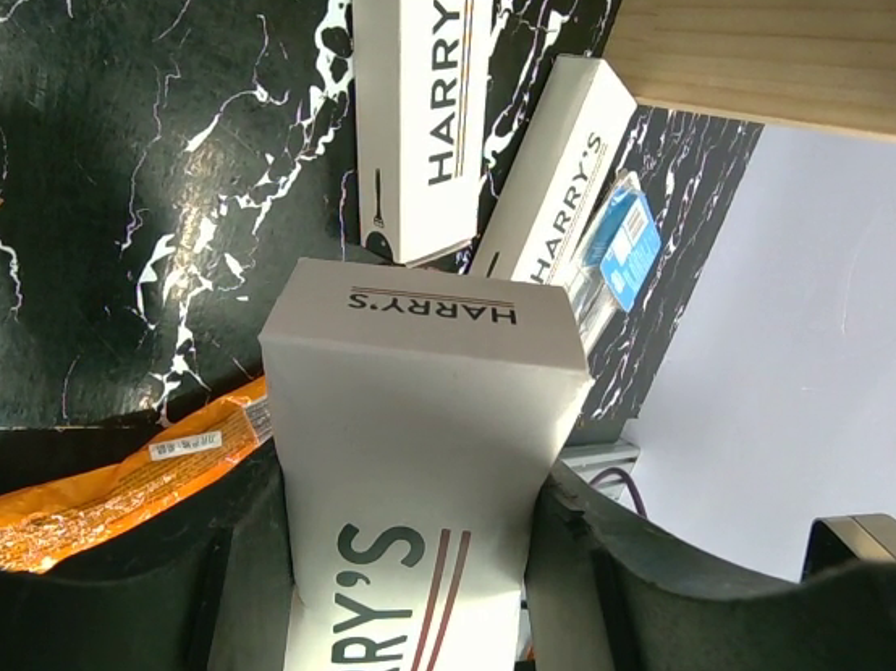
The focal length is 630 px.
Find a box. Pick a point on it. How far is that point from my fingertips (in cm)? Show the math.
Where the fingertips would meet: pixel (414, 451), depth: about 14.9 cm
Box: pixel (422, 28), depth: about 25.3 cm
Forward = object depth - fingertip depth = 25.3 - 14.9 = 10.4 cm
Right of the fingertips: about 0.2 cm
Down from the fingertips: about -15.8 cm
Total distance = sqrt(forward^2 + right^2 + down^2) = sqrt(10.4^2 + 0.2^2 + (-15.8)^2) = 18.9 cm
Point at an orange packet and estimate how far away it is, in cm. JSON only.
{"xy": [34, 526], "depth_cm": 23.2}
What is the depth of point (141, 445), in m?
0.276
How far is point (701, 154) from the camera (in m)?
0.586
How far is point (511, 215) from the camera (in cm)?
38.0
